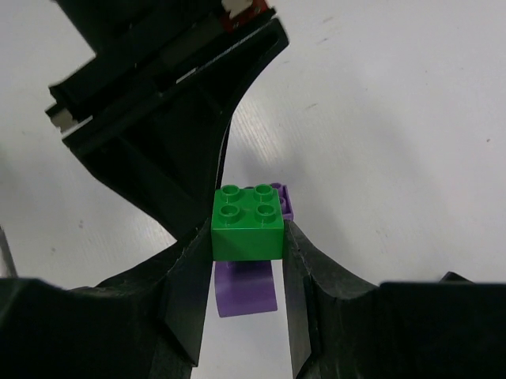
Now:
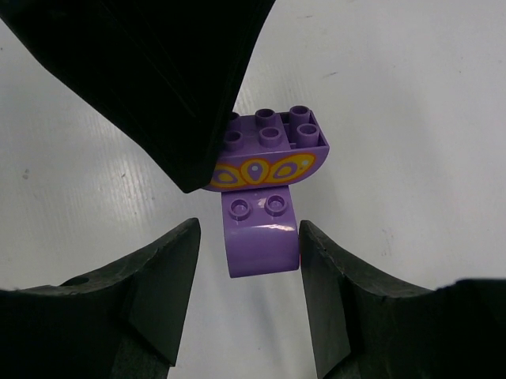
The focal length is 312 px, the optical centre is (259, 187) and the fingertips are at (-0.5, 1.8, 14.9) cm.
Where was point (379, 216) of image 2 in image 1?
[371, 220]
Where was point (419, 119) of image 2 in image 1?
[396, 131]
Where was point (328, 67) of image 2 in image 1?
[309, 100]
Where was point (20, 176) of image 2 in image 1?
[77, 226]
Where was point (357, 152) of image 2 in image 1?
[344, 168]
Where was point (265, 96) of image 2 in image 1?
[259, 133]
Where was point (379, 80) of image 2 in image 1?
[355, 103]
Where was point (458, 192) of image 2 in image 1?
[441, 189]
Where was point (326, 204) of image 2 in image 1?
[324, 216]
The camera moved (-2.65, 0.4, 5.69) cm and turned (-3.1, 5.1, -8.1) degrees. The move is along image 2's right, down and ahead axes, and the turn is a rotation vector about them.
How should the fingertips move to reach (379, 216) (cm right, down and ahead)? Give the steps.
In image 1: (371, 220)
Lens distortion: small
Without the rotation = (371, 220) rotated by (3.1, -5.1, 8.1) degrees = (336, 215)
Shift in x = 336 - 379 = -43 px
Pixels from centre = 336 - 259 = 77 px
Depth = (focal length · move right - pixels from centre · move ahead) / shift = (312 · (-2.65) - 77 · 5.69) / (-43) = (-826.8 - 438.13) / (-43) = -1264.93 / (-43) = 29.4 cm
Right of the camera = (x - centre x) · depth / focal length = (379 - 259) · 29.4 / 312 = 11.3 cm
Down from the camera = (y - centre y) · depth / focal length = (216 - 187) · 29.4 / 312 = 2.7 cm
From the fingertips = (right, down, depth) - fingertips = (11.3, 2.7, 29.4) - (-0.5, 1.8, 14.9) = (11.8, 0.9, 14.5) cm
Between the fingers? no
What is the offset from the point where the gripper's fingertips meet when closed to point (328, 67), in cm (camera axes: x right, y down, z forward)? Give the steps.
In image 1: (309, 100)
Lens distortion: small
Without the rotation = (309, 100) rotated by (3.1, -5.1, 8.1) degrees = (294, 89)
Shift in x = 294 - 328 = -34 px
Pixels from centre = 294 - 259 = 35 px
Depth = (focal length · move right - pixels from centre · move ahead) / shift = (312 · (-2.65) - 35 · 5.69) / (-34) = (-826.8 - 199.15) / (-34) = -1025.95 / (-34) = 30.2 cm
Right of the camera ≈ 6.8 cm
Down from the camera ≈ -11.8 cm
From the fingertips = (right, down, depth) - fingertips = (6.8, -11.8, 30.2) - (-0.5, 1.8, 14.9) = (7.3, -13.6, 15.3) cm
Between the fingers? no
